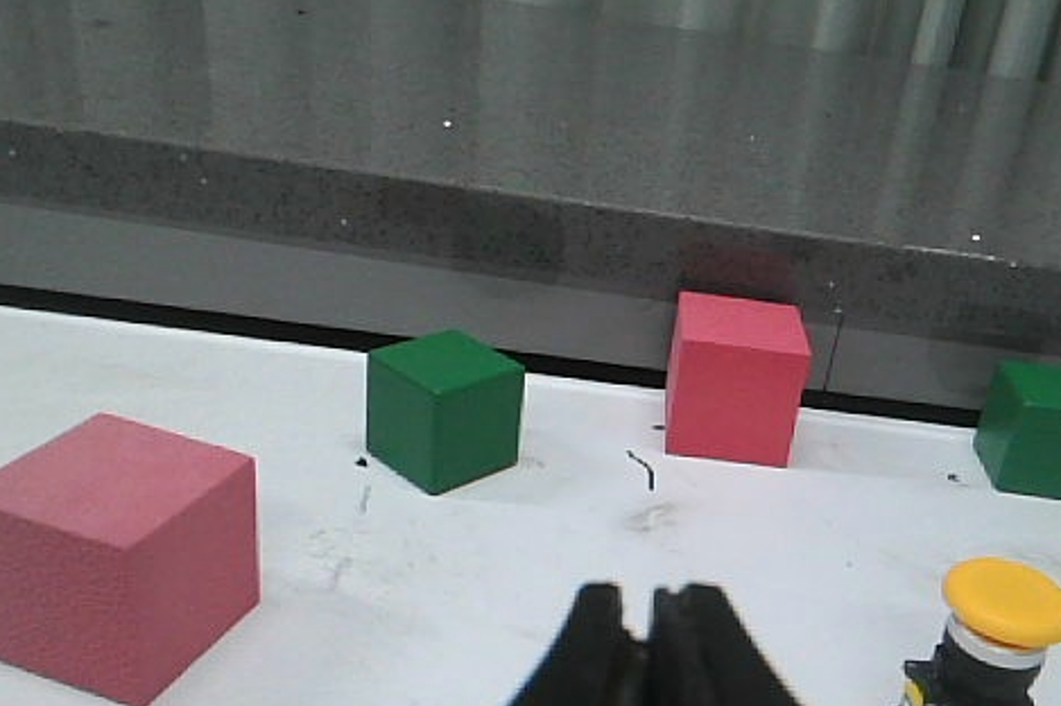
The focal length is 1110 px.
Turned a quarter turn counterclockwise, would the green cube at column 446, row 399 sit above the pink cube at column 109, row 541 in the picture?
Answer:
yes
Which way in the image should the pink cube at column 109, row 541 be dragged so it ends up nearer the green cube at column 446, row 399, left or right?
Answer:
right
